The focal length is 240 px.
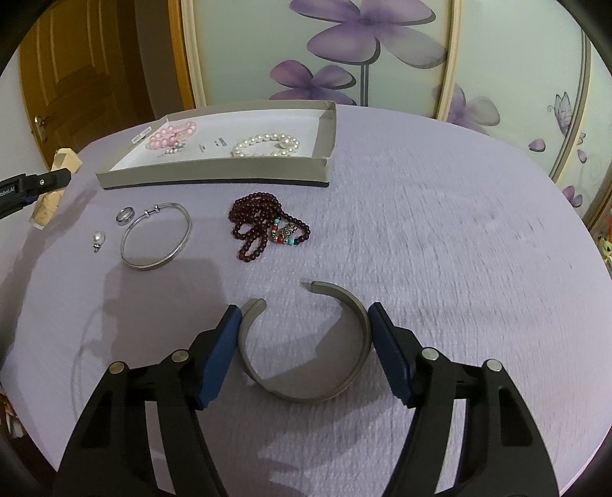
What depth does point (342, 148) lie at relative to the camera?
0.807 ft

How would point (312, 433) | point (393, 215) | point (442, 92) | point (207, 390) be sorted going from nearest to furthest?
point (207, 390) → point (312, 433) → point (393, 215) → point (442, 92)

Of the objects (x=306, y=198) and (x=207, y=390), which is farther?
(x=306, y=198)

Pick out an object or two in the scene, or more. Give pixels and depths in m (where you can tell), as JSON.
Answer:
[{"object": "small silvery charm", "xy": [174, 150], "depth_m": 0.257}, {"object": "silver ring", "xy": [125, 215]}, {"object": "dark red bead strand", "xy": [264, 226]}, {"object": "small silver pendant", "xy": [98, 240]}, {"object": "thin silver bangle", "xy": [157, 237]}, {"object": "open grey cuff bracelet", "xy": [306, 390]}]

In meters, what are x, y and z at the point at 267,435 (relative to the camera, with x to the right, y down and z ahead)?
(-0.018, 0.086, 0.082)

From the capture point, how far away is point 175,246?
156mm

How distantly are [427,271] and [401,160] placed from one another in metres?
0.148

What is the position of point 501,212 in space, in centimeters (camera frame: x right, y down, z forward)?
(20.5, -3.7, 18.3)

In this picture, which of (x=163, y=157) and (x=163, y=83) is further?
(x=163, y=83)

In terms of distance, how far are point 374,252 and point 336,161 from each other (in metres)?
0.120

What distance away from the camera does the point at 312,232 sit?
0.533ft

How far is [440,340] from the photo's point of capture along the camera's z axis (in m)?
0.109

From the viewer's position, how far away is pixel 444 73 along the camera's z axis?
0.493 metres

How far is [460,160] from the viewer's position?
0.247 metres

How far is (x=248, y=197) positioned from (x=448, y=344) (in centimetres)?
17.7

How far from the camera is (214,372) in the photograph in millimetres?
69

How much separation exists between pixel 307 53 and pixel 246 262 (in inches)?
27.62

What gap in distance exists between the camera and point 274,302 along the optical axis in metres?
0.128
